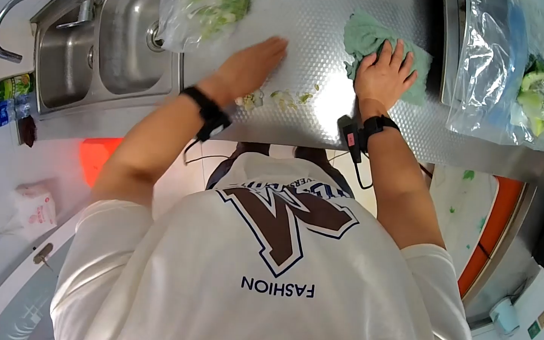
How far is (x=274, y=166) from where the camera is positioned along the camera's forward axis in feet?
1.465

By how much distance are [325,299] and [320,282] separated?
0.017 m

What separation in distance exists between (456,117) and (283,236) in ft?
1.300

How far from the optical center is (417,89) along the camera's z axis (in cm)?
39.7

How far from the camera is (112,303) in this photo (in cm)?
12.8

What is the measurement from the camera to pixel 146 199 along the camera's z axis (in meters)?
0.290

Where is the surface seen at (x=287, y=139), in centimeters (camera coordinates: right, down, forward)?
(4.1, -7.9, 60.2)

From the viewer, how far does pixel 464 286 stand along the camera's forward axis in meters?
0.633

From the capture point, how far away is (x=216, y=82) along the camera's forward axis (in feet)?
1.163

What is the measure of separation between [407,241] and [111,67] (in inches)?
29.67

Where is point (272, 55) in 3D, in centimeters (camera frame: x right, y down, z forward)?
(0.3, -21.6, 40.1)

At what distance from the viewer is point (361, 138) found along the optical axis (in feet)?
1.287

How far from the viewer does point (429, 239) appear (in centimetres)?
21.7

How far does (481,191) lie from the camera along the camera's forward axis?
2.023 ft

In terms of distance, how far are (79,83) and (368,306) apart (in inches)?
44.25

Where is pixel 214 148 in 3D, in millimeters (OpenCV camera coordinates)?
(-333, -124, 1309)
